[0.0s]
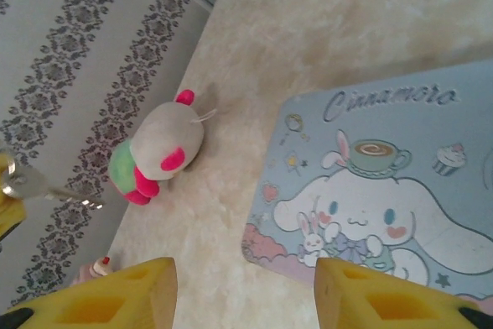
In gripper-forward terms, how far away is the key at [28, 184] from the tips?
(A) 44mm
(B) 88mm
(A)
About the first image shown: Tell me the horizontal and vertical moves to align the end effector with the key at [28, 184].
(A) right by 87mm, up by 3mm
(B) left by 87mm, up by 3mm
(B)
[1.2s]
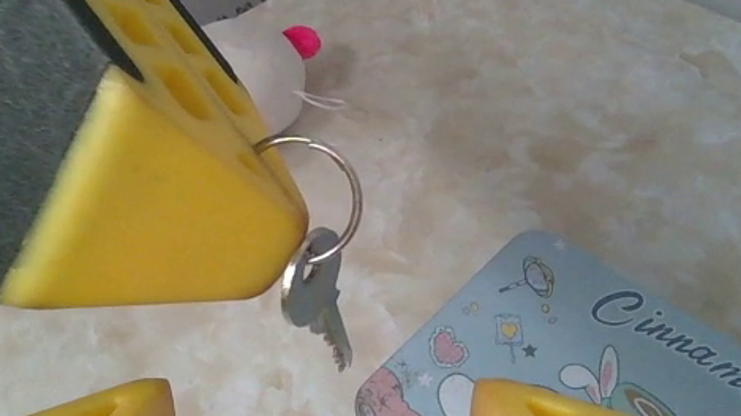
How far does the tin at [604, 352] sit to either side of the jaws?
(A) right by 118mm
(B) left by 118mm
(A)
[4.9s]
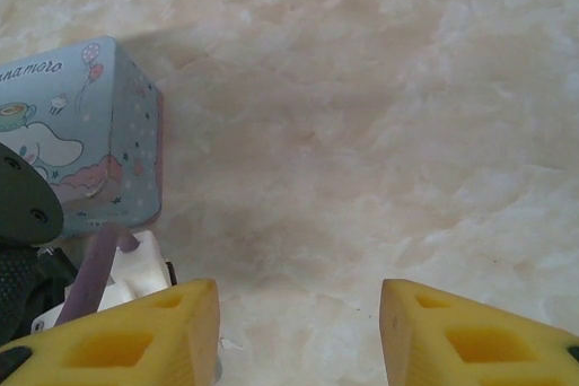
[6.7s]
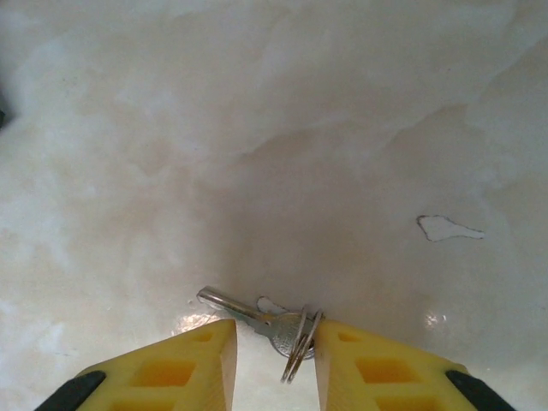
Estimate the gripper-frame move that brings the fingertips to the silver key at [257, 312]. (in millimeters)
left by 6mm, up by 0mm, forward by 9mm
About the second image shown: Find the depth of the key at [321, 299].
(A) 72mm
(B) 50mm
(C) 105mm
(C)
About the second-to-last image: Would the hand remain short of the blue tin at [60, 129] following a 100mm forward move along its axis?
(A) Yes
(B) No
(A)
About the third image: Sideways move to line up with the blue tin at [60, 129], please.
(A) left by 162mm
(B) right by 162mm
(A)
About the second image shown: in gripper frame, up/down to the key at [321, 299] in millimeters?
up by 8mm
